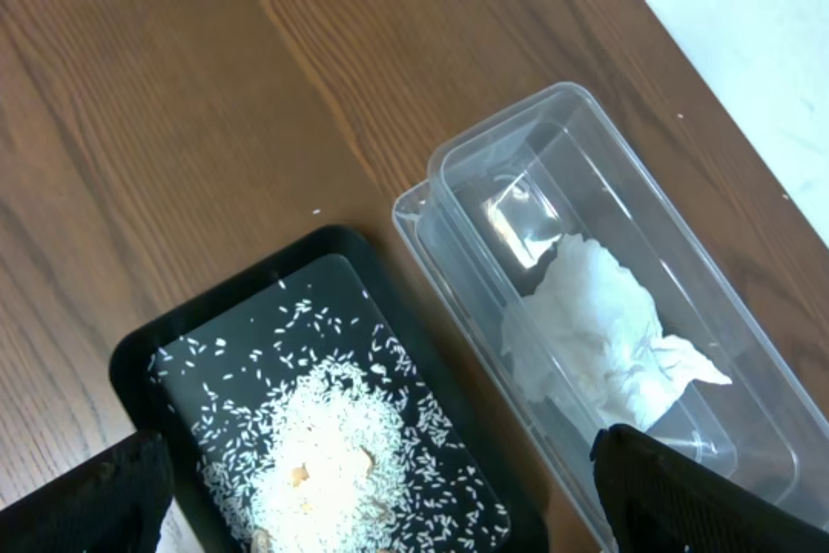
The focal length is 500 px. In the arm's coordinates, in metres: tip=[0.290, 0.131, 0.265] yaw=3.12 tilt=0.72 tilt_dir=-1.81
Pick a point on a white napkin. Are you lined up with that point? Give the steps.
White napkin: at (630, 367)
Where the gripper would land if it went straight down: (303, 413)
Error right in the image: about 0.234 m
Error up in the image: about 0.035 m
Image right, in the arm's axes = (cos(yaw), sin(yaw)) = (cos(3.12), sin(3.12)) = (-1.000, 0.022)
Image up, in the arm's axes = (-sin(yaw), cos(yaw)) = (-0.022, -1.000)
Move = error right * image right + error up * image up = 0.234 * (-1.000, 0.022) + 0.035 * (-0.022, -1.000) = (-0.235, -0.030) m
Goal = tip + move = (0.290, 0.131) + (-0.235, -0.030) = (0.055, 0.101) m
Length of the move = sqrt((-0.235)^2 + (-0.030)^2) = 0.237 m
Lined up (within 0.02 m)? 0.237 >= 0.02, so no
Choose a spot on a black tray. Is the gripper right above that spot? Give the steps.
Black tray: at (234, 309)
Where the gripper would land if it went straight down: (303, 413)
Error right in the image: about -0.054 m
Error up in the image: about 0.072 m
Image right, in the arm's axes = (cos(yaw), sin(yaw)) = (cos(3.12), sin(3.12)) = (-1.000, 0.022)
Image up, in the arm's axes = (-sin(yaw), cos(yaw)) = (-0.022, -1.000)
Move = error right * image right + error up * image up = -0.054 * (-1.000, 0.022) + 0.072 * (-0.022, -1.000) = (0.052, -0.073) m
Goal = tip + move = (0.290, 0.131) + (0.052, -0.073) = (0.342, 0.058) m
Length of the move = sqrt(0.052^2 + (-0.073)^2) = 0.090 m
Lined up (within 0.02 m)? 0.090 >= 0.02, so no
